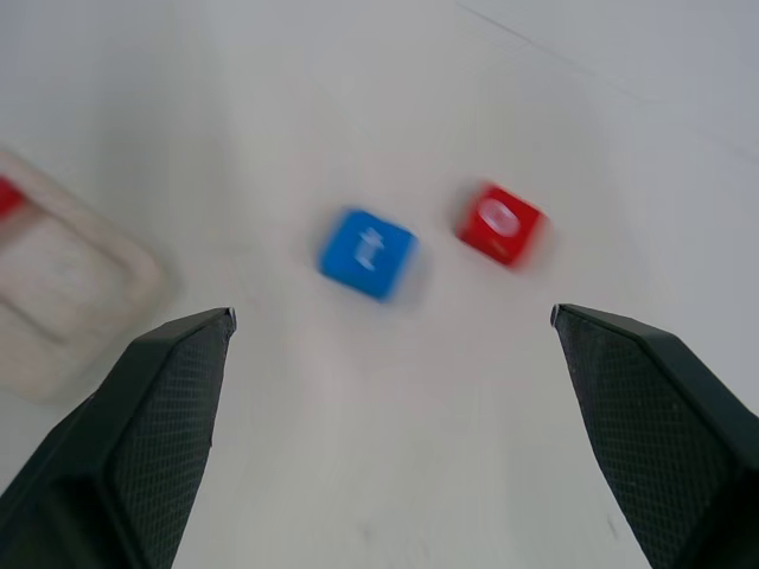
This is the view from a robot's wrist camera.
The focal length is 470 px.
Which arrow key, right or left, moves a cursor on this image from the blue block at (364,257) toward the red block at (502,225)?
right
Suppose the blue block at (364,257) is moved to where the red block at (502,225) now sits. Which way does it go in the image, left or right?
right
